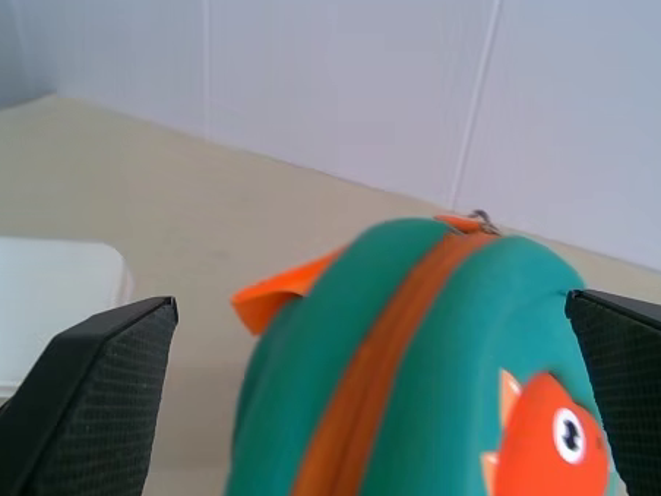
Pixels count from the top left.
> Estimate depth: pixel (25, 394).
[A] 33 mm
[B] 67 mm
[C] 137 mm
B
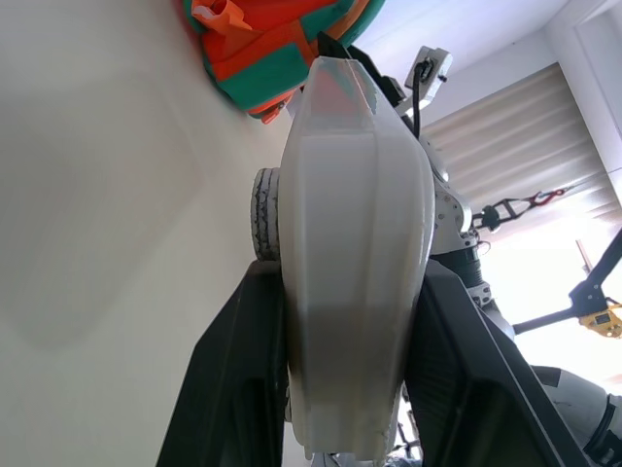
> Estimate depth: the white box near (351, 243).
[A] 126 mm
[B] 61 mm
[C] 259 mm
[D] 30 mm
B
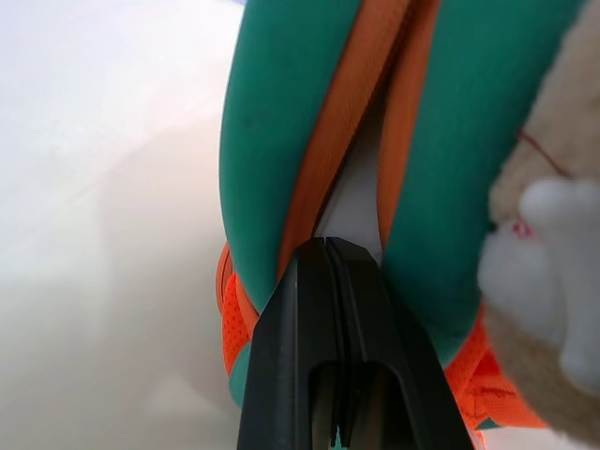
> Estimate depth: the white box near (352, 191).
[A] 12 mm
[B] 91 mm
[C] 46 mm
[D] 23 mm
B
